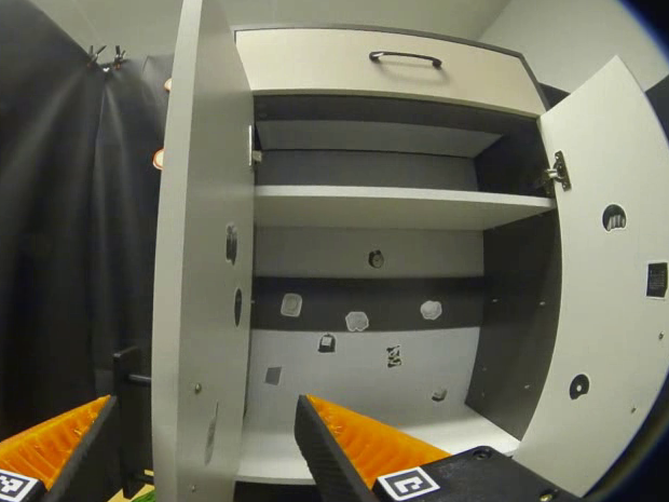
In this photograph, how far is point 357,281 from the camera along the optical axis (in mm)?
771

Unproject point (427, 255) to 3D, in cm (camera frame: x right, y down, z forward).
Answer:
(22.1, 1.1, 79.2)

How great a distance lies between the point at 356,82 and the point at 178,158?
38.0 cm

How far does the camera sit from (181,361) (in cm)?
16.0

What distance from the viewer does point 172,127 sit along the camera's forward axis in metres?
0.17

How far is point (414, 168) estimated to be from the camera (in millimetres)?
747

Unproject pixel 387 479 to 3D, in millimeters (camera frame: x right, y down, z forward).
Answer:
(23, 71, 78)

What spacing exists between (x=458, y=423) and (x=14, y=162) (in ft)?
3.70

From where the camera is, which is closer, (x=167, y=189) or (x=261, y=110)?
(x=167, y=189)

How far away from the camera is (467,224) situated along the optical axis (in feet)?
2.19

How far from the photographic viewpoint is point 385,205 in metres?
0.50

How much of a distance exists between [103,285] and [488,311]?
0.97 m

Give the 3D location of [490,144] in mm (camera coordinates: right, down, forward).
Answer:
(347, -238, 646)

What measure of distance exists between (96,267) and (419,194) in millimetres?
803

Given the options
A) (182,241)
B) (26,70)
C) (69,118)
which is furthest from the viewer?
(69,118)

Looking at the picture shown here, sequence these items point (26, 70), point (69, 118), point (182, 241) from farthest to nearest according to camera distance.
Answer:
point (69, 118)
point (26, 70)
point (182, 241)

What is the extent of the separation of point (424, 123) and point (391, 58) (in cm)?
14.1

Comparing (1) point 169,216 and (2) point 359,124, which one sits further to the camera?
(2) point 359,124

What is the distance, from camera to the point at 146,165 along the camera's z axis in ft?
2.86

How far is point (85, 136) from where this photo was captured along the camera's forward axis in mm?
711

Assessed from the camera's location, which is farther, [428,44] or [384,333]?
[384,333]

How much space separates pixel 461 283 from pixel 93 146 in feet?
3.51

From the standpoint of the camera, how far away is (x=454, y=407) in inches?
30.97
